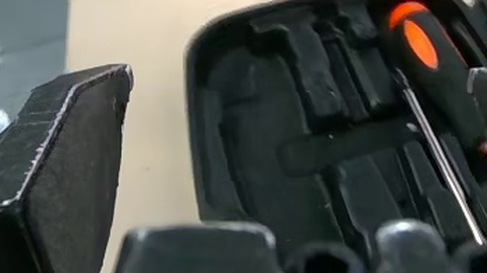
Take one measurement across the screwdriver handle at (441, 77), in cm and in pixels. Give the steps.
True span ≈ 2.3 cm
Edges: (421, 90), (463, 63)
Span in the image = sqrt((463 - 421)^2 + (90 - 63)^2) = 50 px
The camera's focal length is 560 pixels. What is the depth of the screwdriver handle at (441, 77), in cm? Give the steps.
Distance from the camera = focal length * true span / span in the image = 560 * 2.3 / 50 = 25.8 cm
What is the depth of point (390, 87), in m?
0.257
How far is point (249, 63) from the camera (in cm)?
27.3
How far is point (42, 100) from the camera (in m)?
0.073
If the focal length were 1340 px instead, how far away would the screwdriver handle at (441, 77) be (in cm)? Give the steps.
Distance from the camera = focal length * true span / span in the image = 1340 * 2.3 / 50 = 61.6 cm
